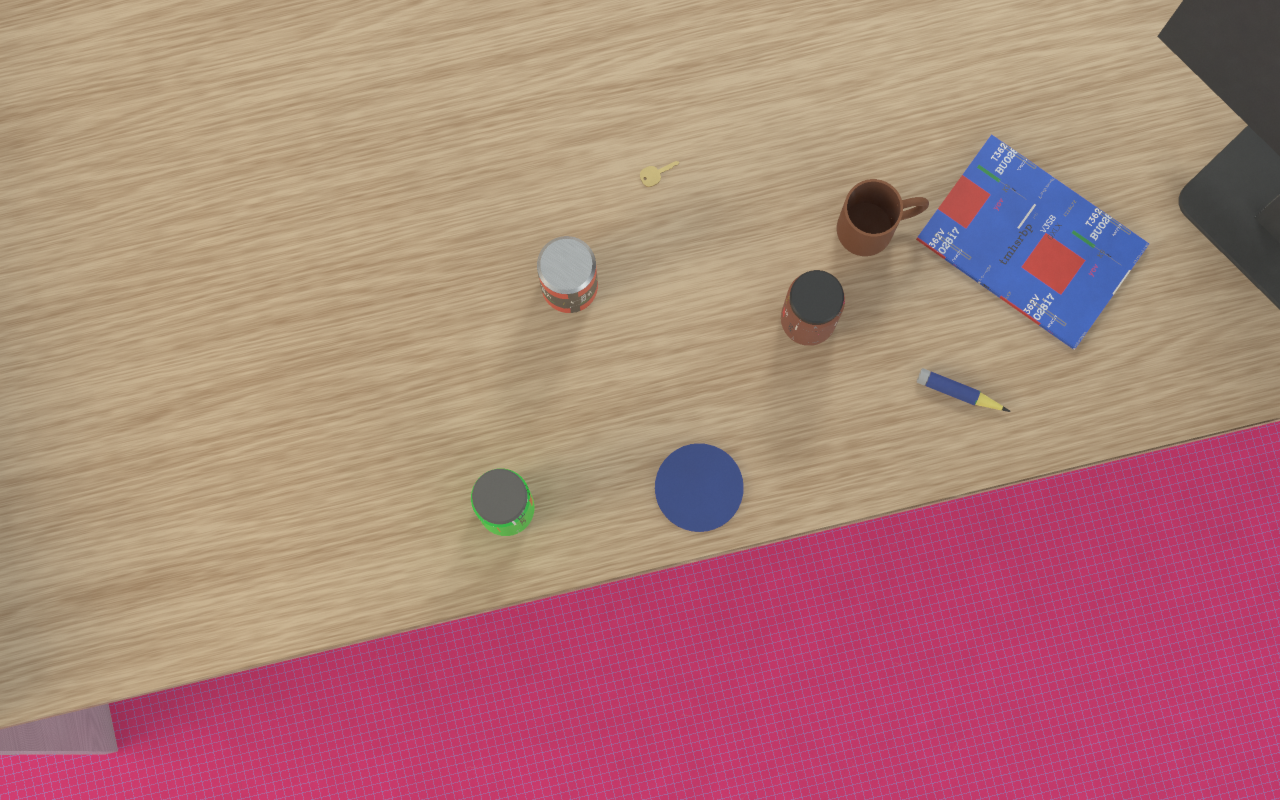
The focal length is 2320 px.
Please report the distance between the lens and the book located at <1032, 242>. Answer: 271 cm
Distance of point <85, 319> from the lens? Answer: 270 cm
Work out how far point <293, 250> is from the camera's viewpoint. Answer: 272 cm
How far is the marker located at <957, 390> from where the picture was taken? Answer: 267 cm
What is the distance between the camera and point <739, 558>? Answer: 355 cm
Calculate the distance from the marker located at <957, 390> to the jar located at <812, 307>. Answer: 22 cm
Along the viewing direction, how far away is the jar located at <812, 307>? Answer: 257 cm
The book located at <1032, 242> is how far from point <229, 719>? Answer: 151 cm
